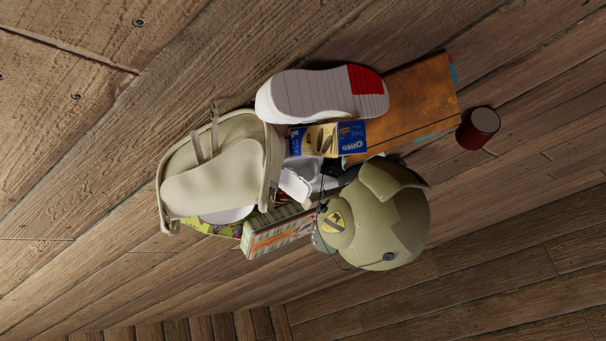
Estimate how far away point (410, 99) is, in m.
0.806
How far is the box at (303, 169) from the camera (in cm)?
89.9
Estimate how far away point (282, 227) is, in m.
1.013
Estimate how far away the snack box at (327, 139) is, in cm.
77.0
